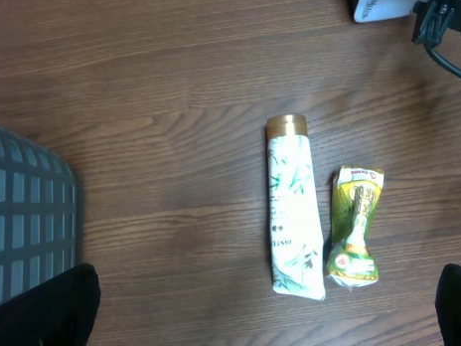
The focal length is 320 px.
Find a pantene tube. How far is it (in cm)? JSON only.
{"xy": [294, 218], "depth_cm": 36.0}
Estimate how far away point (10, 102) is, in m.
0.417
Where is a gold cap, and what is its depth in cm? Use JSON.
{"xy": [285, 125], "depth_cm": 37.6}
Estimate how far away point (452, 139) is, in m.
0.422
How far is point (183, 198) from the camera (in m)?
0.406
